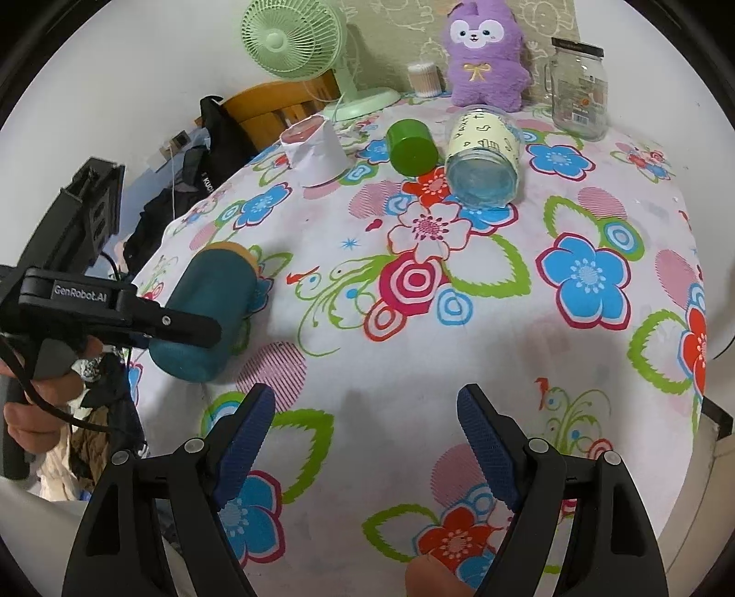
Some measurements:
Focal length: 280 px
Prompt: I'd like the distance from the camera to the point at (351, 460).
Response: Estimated at 5.6 inches.

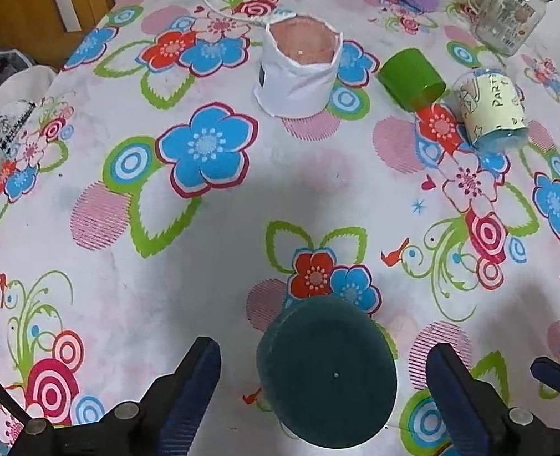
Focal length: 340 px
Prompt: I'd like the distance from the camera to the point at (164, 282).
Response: Estimated at 9.2 inches.

